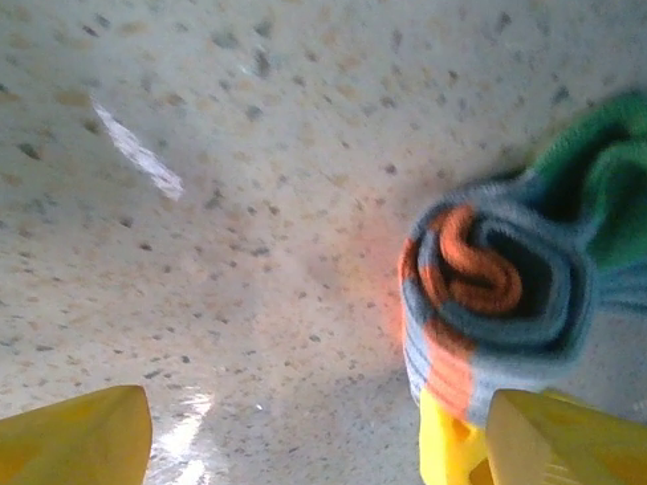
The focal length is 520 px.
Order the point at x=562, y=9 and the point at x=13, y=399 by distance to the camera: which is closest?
The point at x=562, y=9
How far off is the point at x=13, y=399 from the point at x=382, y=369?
Around 4.6 in
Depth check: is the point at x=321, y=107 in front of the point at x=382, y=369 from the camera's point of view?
Yes
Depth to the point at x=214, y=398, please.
Around 6.5 in
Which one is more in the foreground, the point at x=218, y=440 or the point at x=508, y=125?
The point at x=508, y=125
